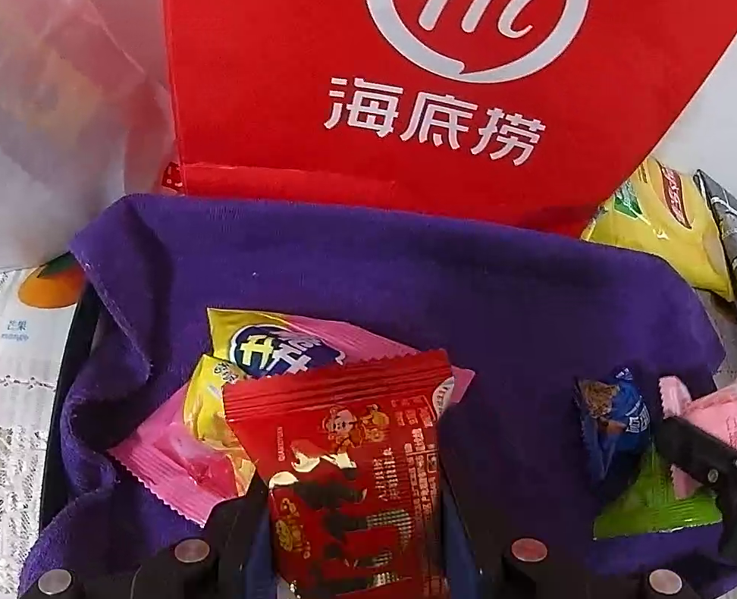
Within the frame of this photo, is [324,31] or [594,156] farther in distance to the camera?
[594,156]

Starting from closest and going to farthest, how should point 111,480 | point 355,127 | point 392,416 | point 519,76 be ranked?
point 392,416 → point 111,480 → point 519,76 → point 355,127

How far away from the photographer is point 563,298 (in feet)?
0.85

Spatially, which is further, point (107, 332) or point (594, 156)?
point (594, 156)

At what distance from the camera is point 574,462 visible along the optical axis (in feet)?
0.67

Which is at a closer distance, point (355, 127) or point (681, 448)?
point (681, 448)

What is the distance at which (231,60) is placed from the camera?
160mm

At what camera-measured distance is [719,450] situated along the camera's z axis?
5.22 inches

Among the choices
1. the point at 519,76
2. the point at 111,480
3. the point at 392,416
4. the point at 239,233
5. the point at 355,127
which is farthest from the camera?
the point at 239,233

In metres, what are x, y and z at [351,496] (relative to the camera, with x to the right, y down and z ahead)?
(-0.003, 0.041, 0.091)

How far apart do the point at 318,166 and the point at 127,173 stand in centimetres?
10.0

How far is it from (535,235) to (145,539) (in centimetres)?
23.8

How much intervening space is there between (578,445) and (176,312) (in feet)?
0.68

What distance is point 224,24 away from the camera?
146 mm

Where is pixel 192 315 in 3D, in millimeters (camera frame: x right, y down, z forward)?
(-83, 6, 208)

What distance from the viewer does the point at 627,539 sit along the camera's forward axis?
18.7 centimetres

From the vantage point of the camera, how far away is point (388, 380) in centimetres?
10.6

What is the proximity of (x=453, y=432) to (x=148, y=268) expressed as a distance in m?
0.16

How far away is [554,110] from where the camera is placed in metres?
0.18

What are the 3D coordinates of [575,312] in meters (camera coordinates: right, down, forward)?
(0.122, 0.005, 0.257)

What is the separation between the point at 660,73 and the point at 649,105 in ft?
0.06

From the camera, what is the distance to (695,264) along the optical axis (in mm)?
289

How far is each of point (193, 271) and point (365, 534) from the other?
6.65 inches
